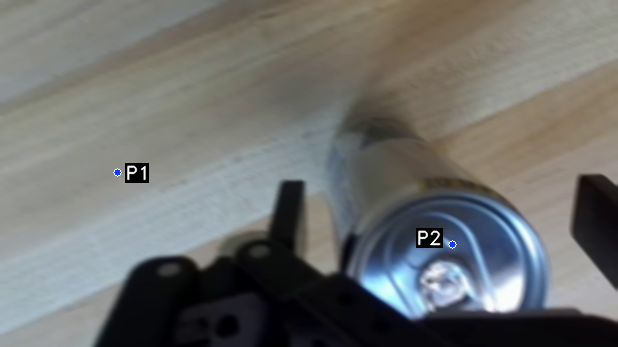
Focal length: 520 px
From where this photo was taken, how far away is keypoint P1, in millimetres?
257 mm

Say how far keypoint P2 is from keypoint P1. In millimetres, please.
183 mm

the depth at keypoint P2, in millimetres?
127 mm

